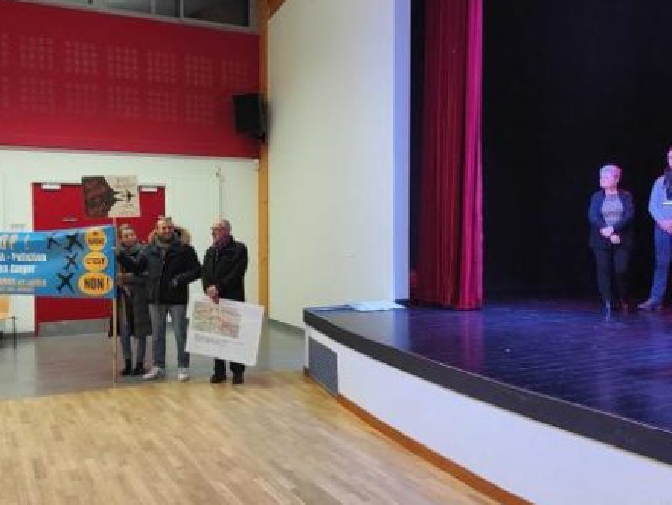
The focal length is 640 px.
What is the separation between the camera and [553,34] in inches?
278

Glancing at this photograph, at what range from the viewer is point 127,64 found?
8.00 m

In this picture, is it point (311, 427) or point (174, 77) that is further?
point (174, 77)

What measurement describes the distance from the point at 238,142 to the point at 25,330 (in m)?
3.56

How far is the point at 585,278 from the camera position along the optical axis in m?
7.69

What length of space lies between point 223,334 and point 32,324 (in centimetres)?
365

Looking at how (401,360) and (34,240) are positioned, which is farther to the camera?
(34,240)

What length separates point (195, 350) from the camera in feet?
16.7

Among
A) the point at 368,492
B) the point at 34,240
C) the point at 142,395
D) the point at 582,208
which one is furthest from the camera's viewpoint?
the point at 582,208

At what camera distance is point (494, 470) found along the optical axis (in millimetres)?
2812

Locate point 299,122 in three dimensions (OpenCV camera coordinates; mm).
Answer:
(-438, -1533, 7623)

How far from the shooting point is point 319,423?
3.99m

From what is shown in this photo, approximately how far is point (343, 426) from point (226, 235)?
6.22 ft

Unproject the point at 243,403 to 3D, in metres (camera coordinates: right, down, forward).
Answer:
(-0.65, 1.05, 4.45)

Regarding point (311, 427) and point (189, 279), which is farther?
point (189, 279)

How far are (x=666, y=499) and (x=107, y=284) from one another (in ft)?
15.1

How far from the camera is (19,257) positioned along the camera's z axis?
564 cm

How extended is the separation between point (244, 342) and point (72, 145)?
4.17 metres

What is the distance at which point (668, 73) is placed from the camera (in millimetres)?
6669

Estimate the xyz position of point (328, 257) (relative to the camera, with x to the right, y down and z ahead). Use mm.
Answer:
(-86, 52, 6937)

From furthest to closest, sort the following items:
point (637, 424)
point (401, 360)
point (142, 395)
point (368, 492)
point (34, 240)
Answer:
point (34, 240), point (142, 395), point (401, 360), point (368, 492), point (637, 424)

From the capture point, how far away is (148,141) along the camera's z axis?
26.6 feet

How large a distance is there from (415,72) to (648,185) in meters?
2.96
